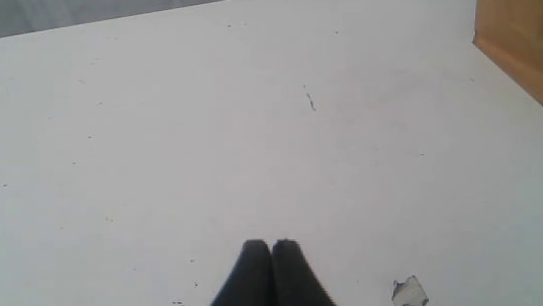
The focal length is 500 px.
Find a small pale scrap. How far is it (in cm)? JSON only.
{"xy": [410, 293], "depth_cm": 29.4}
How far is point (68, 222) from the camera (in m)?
0.37
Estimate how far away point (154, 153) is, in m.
0.42
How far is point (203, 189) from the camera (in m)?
0.38
